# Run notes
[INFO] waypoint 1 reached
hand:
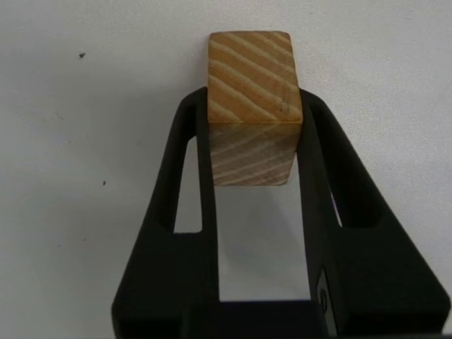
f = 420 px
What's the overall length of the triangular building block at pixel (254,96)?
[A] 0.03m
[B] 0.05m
B
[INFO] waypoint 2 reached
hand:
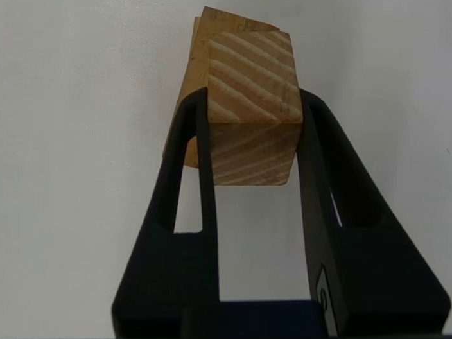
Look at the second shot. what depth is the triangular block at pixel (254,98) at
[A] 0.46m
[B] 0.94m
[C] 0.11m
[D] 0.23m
C
